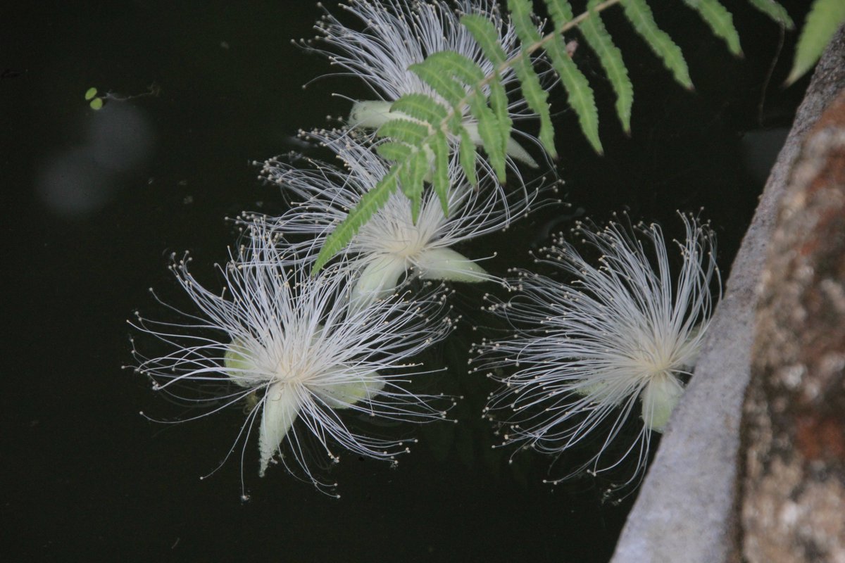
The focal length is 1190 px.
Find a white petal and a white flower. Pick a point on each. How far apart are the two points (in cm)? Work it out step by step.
White petal: pixel (276, 419), depth ~ 27.9 cm
White flower: pixel (298, 355), depth ~ 28.6 cm
Gap across the image ~ 1.6 cm
Depth gap = 28.6 - 27.9 = 0.7 cm
Distance = sqrt(gap across the image**2 + depth gap**2) = sqrt(1.6**2 + 0.7**2) = 1.7 cm
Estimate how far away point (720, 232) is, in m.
0.285
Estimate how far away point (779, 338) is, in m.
0.205
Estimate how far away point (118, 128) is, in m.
0.306
